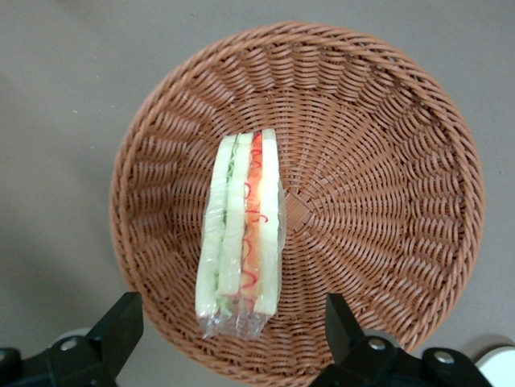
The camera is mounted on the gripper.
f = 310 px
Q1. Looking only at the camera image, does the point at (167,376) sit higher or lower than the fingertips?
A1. In the camera image, the point at (167,376) appears lower than the fingertips.

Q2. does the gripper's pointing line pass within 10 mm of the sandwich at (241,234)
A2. No.

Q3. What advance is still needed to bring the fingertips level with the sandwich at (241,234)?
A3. The gripper's remaining advance to be level with the sandwich at (241,234) is 37 mm.

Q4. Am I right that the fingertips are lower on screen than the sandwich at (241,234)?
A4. Yes.

